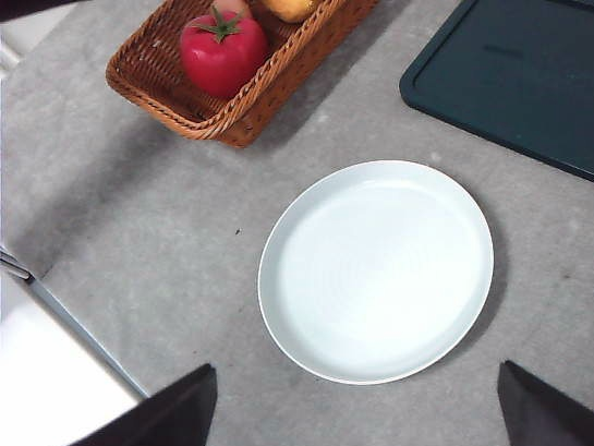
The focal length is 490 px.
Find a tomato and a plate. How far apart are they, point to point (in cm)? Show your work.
Tomato: at (223, 48), depth ≈ 45.5 cm
Plate: at (376, 266), depth ≈ 38.8 cm
Difference in the image plane ≈ 24.3 cm
Depth difference = 45.5 − 38.8 = 6.7 cm
Straight-line distance = √(difference in the image plane² + depth difference²) = √(24.3² + 6.7²) = 25.2 cm
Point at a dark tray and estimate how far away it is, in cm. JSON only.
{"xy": [584, 86], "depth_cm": 39.8}
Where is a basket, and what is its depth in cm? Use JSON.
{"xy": [144, 71], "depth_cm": 51.7}
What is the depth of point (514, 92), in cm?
41.6
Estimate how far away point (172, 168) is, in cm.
50.5
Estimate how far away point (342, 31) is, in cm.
49.4
